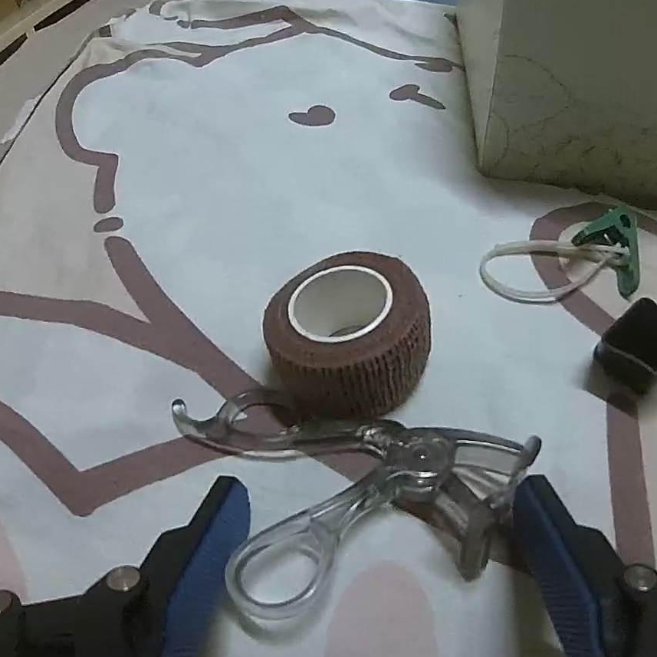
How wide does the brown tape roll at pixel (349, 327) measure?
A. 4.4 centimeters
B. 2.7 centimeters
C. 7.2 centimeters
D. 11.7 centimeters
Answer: A. 4.4 centimeters
